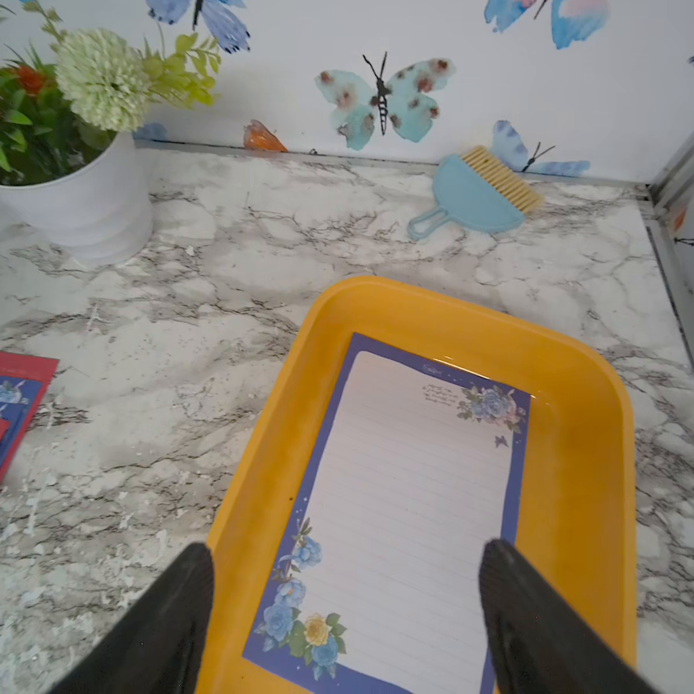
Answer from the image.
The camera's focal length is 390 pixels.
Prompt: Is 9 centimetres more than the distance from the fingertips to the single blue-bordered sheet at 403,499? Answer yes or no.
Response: no

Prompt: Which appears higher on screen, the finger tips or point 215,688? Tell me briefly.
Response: In the picture, the finger tips appear higher than point 215,688.

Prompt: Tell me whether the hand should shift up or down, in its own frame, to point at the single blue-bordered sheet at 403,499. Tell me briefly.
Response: The gripper should go down.

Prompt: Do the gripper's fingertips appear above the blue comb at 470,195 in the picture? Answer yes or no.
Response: No.

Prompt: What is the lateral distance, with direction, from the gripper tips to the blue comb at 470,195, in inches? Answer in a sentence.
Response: Compared with the fingertips, the blue comb at 470,195 sits off to the side by 5.9 inches right.

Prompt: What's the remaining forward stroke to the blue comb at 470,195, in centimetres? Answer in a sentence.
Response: The forward distance from the fingertips along the approach axis to the blue comb at 470,195 is 41.1 centimetres.

